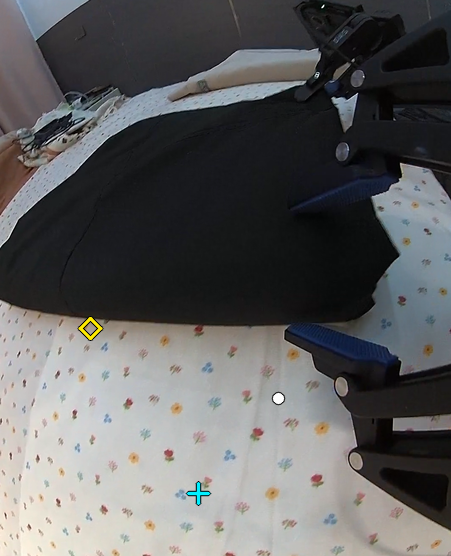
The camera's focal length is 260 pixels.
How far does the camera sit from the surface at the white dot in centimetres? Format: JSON {"value_cm": 13.0}
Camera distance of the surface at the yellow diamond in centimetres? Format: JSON {"value_cm": 19.0}
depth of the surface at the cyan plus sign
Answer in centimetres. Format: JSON {"value_cm": 10.7}
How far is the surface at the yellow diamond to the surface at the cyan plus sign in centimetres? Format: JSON {"value_cm": 14.7}
